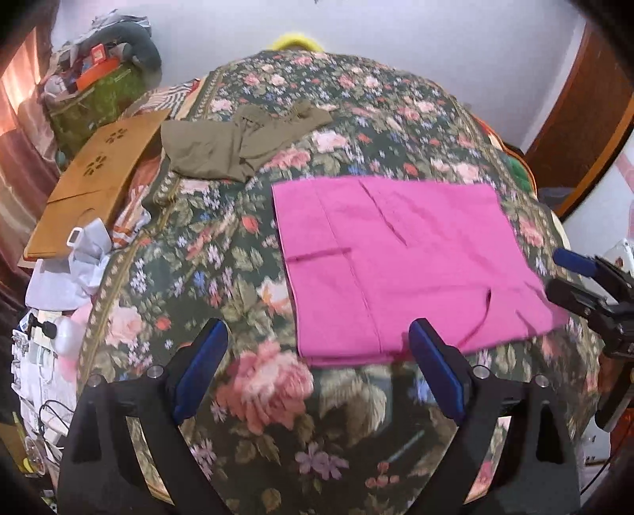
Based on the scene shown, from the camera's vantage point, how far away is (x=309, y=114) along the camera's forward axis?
0.40 meters

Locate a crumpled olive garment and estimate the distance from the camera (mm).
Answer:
(238, 143), 411 mm

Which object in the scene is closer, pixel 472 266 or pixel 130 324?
pixel 472 266

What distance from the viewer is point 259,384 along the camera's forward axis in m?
0.13

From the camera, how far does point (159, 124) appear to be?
49.0 centimetres

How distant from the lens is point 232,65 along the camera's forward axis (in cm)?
53.2

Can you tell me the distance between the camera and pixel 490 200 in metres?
0.30

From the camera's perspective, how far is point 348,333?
0.13 metres

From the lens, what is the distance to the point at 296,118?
16.96 inches

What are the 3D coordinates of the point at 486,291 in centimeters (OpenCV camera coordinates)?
(12.6, 2.7, 15.1)

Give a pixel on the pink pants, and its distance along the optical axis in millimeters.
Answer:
[400, 262], 166 millimeters

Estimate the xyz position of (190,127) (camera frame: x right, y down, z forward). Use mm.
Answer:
(-253, -253, 387)

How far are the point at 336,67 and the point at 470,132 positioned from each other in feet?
1.40

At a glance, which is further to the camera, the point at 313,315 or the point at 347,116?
the point at 347,116

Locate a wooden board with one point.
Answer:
(99,178)

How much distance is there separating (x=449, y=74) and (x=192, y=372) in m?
1.90

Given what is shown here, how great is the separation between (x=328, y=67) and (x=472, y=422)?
2.603 ft

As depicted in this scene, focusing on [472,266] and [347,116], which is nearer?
[472,266]

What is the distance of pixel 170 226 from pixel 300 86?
0.49 meters

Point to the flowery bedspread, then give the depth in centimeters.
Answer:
(246,277), 18.2 centimeters

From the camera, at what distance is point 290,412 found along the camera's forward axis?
113 mm
